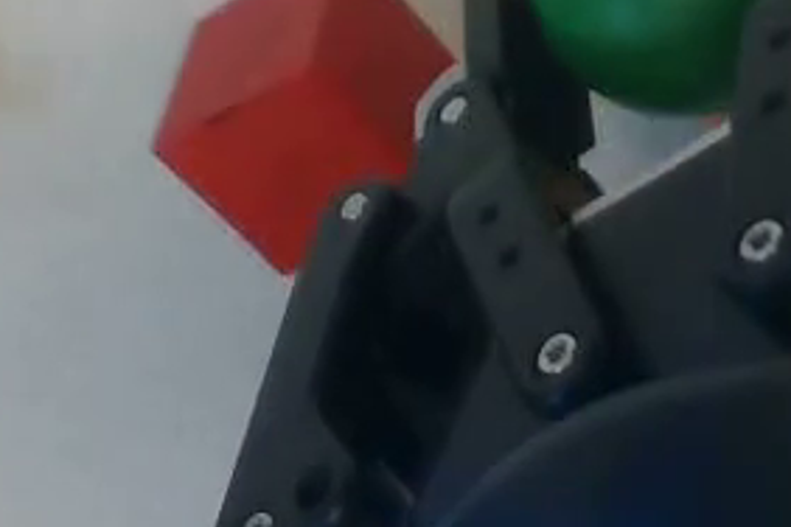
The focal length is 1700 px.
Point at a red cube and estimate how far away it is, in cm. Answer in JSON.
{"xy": [304, 77], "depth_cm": 37.0}
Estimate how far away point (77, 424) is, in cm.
53.8
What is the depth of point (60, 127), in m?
0.456
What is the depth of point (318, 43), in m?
0.375
